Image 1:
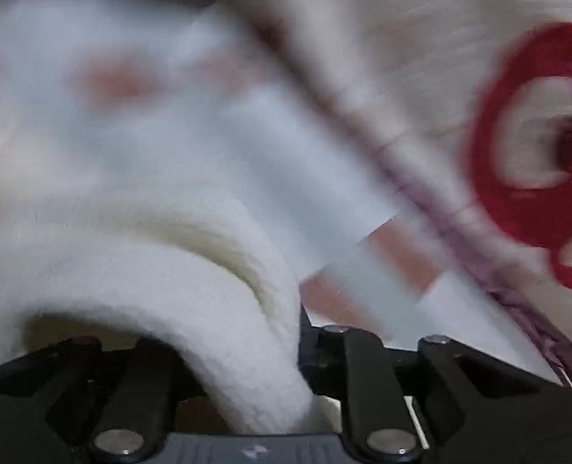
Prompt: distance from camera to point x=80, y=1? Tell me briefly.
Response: The z-distance from the camera to point x=80, y=1 is 16.1 inches.

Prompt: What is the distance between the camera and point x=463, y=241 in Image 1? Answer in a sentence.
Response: Relative to the camera, point x=463, y=241 in Image 1 sits at a depth of 17.9 inches.

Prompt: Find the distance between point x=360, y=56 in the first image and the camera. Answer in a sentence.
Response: The distance from the camera to point x=360, y=56 in the first image is 18.5 inches.

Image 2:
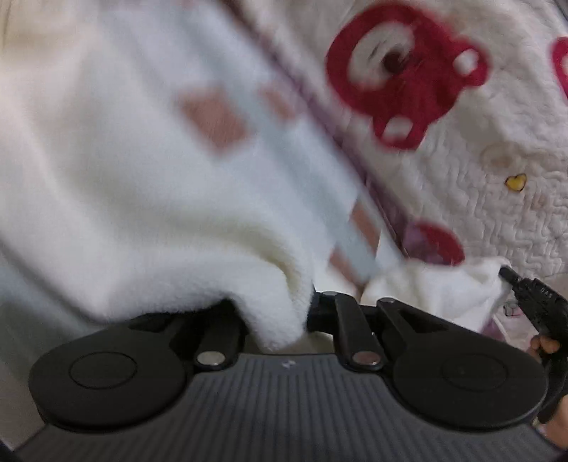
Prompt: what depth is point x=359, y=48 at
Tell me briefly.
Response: The depth at point x=359, y=48 is 13.2 inches.

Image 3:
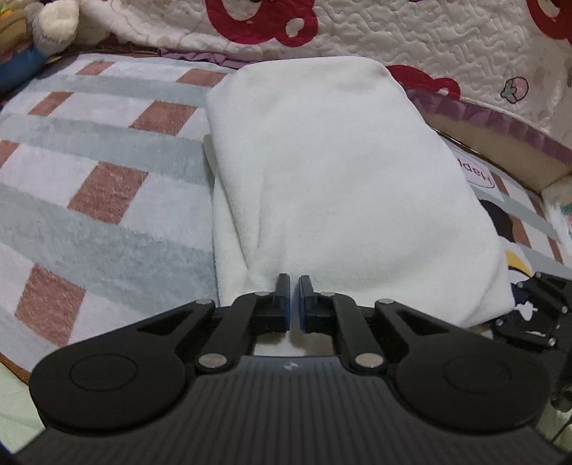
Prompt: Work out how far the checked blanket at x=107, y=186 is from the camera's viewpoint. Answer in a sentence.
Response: From the lens, the checked blanket at x=107, y=186 is about 8.6 inches away.

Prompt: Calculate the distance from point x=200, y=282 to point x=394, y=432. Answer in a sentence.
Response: Taking depth into account, point x=200, y=282 and point x=394, y=432 are 7.0 inches apart.

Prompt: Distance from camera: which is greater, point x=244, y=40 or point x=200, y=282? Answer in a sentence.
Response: Of point x=244, y=40 and point x=200, y=282, the one with the larger depth is point x=244, y=40.

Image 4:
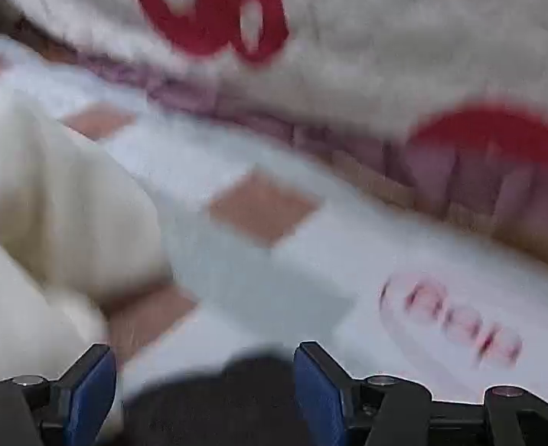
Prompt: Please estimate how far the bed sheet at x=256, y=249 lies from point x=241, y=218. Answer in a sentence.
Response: Measured in 3D, the distance from the bed sheet at x=256, y=249 to point x=241, y=218 is 1.7 inches.

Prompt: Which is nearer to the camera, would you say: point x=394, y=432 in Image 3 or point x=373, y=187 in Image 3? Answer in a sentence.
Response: Between point x=394, y=432 in Image 3 and point x=373, y=187 in Image 3, the lens is nearest to point x=394, y=432 in Image 3.

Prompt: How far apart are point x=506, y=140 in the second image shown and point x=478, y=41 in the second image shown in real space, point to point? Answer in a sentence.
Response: Point x=506, y=140 in the second image shown and point x=478, y=41 in the second image shown sit about 6.5 inches from each other.

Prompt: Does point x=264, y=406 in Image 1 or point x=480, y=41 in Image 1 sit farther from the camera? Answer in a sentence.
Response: Measured from the camera, the farther of point x=264, y=406 in Image 1 and point x=480, y=41 in Image 1 is point x=480, y=41 in Image 1.

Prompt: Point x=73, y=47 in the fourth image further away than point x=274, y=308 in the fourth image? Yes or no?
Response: yes

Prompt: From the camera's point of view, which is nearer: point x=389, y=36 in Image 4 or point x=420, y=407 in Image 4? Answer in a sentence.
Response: Looking at point x=389, y=36 in Image 4 and point x=420, y=407 in Image 4, the camera sits closer to point x=420, y=407 in Image 4.

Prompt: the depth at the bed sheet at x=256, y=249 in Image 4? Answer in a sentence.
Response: The distance from the camera to the bed sheet at x=256, y=249 in Image 4 comes out to 14.6 inches.

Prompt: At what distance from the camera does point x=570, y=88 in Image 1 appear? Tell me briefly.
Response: Point x=570, y=88 in Image 1 is at a depth of 14.2 inches.

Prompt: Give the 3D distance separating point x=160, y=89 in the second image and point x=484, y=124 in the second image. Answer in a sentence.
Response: The distance separating point x=160, y=89 in the second image and point x=484, y=124 in the second image is roughly 17.0 inches.

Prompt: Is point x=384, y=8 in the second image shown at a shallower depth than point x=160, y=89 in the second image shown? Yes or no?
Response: no

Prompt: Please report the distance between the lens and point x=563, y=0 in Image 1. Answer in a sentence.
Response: In camera coordinates, point x=563, y=0 in Image 1 has a depth of 13.4 inches.

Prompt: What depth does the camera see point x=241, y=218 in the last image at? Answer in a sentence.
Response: The distance between the lens and point x=241, y=218 in the last image is 16.1 inches.

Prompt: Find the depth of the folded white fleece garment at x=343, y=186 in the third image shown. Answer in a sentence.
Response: The distance between the lens and the folded white fleece garment at x=343, y=186 in the third image shown is 6.6 inches.

